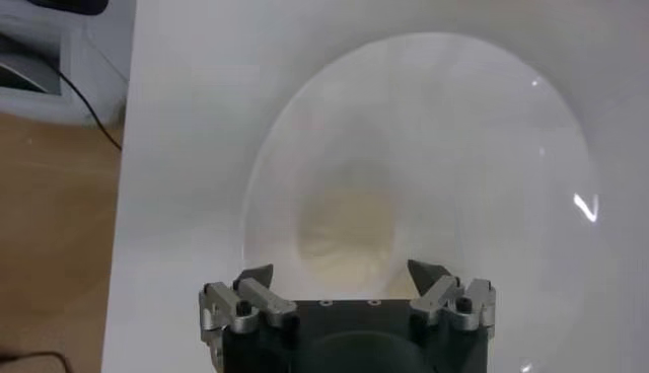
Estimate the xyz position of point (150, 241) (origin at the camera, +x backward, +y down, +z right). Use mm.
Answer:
(-255, 38, -136)

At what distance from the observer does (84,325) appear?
939mm

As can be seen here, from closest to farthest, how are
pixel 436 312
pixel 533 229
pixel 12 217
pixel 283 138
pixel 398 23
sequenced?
pixel 436 312, pixel 283 138, pixel 398 23, pixel 533 229, pixel 12 217

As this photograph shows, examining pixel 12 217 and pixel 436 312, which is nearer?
pixel 436 312

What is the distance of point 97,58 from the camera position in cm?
69.0

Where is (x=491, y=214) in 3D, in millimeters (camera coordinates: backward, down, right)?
(-301, 20, 148)

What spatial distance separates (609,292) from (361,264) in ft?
0.882

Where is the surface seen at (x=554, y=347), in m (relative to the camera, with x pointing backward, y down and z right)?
(-0.303, 0.142, 0.208)

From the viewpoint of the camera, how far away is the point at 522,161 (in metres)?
0.296

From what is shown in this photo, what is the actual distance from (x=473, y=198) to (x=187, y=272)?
249 millimetres

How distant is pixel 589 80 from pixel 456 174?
165 millimetres

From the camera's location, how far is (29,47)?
2.205 ft

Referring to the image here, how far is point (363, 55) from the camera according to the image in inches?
9.74

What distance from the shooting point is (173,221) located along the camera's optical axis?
25.7cm

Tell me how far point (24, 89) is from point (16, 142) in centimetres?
29.3

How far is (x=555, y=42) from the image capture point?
304 millimetres

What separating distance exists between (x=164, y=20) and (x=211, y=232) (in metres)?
0.162

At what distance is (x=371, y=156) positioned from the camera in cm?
27.6

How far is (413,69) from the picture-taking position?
26.0cm

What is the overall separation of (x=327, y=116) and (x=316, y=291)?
14.2cm

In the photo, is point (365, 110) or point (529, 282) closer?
point (365, 110)

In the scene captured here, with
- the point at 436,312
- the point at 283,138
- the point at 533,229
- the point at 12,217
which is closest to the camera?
the point at 436,312

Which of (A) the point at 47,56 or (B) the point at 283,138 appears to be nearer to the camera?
(B) the point at 283,138
